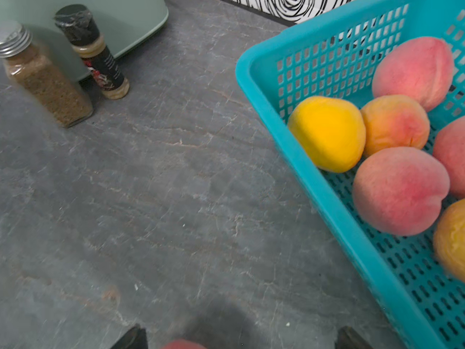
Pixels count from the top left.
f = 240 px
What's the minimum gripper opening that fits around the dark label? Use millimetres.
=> 35 mm
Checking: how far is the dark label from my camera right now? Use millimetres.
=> 320 mm
